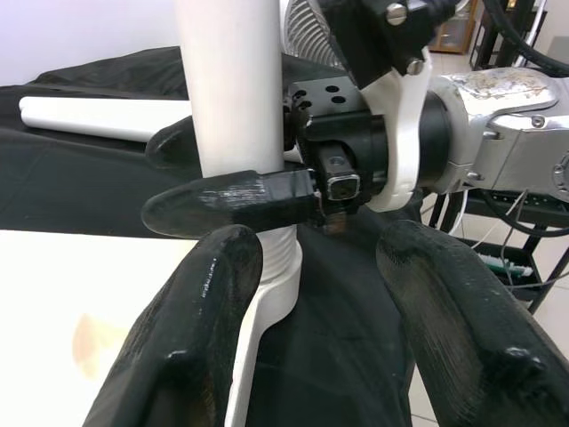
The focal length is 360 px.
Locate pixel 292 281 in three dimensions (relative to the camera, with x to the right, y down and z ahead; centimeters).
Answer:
(0.4, 4.4, 22.5)

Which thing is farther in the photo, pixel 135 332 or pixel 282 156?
pixel 282 156

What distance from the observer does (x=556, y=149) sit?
6.37 inches

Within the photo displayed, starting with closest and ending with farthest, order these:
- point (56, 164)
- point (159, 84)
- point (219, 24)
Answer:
point (219, 24) < point (56, 164) < point (159, 84)

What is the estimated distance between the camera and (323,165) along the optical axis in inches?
5.66

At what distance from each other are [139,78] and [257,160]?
1.835 feet

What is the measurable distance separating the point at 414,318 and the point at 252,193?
3.22 inches

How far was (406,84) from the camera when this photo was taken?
0.417 feet

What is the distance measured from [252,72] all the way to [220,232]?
7.3cm

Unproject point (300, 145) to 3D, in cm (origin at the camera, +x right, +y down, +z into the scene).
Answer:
(0.7, -3.1, 16.2)

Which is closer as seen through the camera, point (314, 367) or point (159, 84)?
point (314, 367)

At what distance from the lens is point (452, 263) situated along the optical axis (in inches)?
2.70

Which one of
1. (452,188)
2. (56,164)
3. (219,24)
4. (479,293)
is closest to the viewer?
(479,293)

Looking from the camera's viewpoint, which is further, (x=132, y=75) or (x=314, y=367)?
(x=132, y=75)

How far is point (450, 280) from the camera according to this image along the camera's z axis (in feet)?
0.214

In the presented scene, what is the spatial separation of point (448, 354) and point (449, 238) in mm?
25

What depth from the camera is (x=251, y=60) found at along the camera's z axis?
0.132m

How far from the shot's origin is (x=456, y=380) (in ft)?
0.204

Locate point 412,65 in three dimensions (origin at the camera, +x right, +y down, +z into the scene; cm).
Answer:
(4.2, -5.0, 11.8)

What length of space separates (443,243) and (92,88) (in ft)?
2.169

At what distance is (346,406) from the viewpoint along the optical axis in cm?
19.1

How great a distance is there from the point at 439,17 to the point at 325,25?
0.036 meters

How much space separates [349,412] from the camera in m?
0.189
